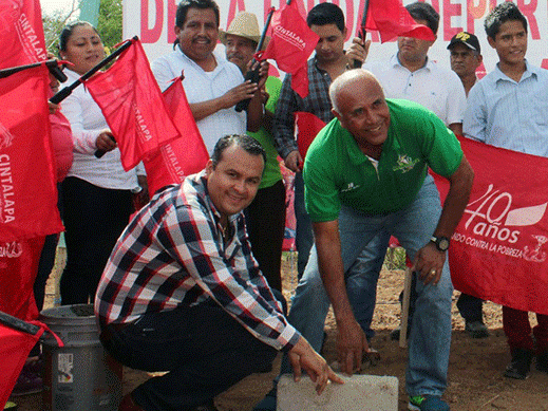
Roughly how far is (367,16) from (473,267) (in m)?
1.95

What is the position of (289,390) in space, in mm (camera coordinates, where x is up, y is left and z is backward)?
(-876, -75, -3683)

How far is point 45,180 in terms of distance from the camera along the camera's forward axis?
4.19 metres

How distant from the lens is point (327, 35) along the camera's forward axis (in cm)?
555

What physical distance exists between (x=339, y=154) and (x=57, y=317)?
1665 millimetres

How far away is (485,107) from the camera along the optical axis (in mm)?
5388

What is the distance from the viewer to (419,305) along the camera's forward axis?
4.13 meters

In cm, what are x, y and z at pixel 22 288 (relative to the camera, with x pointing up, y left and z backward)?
(-45, 135, -419)

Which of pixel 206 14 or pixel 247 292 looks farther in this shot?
pixel 206 14

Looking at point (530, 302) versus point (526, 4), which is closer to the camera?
point (530, 302)

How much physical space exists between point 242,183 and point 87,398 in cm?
137

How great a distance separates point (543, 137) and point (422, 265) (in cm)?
185

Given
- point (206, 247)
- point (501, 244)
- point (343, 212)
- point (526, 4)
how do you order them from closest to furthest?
point (206, 247)
point (343, 212)
point (501, 244)
point (526, 4)

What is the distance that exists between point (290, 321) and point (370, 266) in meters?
1.15

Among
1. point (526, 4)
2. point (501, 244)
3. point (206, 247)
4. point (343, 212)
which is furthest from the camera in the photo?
point (526, 4)

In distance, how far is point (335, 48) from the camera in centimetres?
557

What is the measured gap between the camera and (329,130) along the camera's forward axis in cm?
399

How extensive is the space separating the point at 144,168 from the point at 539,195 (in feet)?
9.00

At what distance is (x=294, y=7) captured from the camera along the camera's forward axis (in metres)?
5.61

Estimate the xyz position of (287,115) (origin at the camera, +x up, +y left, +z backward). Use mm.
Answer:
(642, -98, -5554)

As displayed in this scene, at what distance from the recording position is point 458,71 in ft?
22.0

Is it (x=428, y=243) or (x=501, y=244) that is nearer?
(x=428, y=243)

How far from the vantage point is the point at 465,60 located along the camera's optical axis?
263 inches
